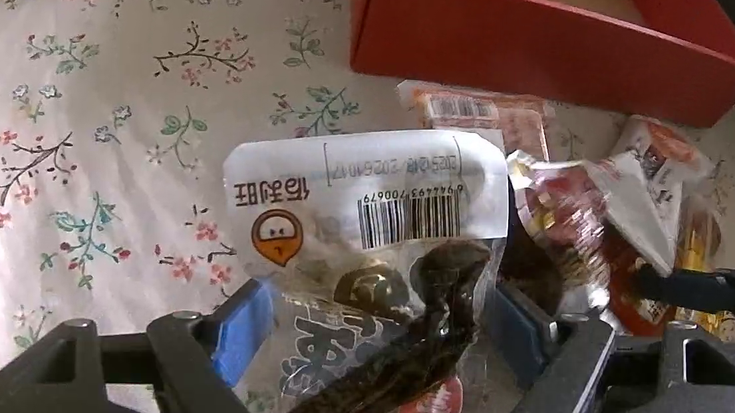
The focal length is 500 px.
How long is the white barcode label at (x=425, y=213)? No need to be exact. Estimated 3 cm.
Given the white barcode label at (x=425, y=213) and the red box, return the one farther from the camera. It's the red box.
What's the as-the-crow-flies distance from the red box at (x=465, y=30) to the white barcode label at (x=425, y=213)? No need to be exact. 15 cm or so.
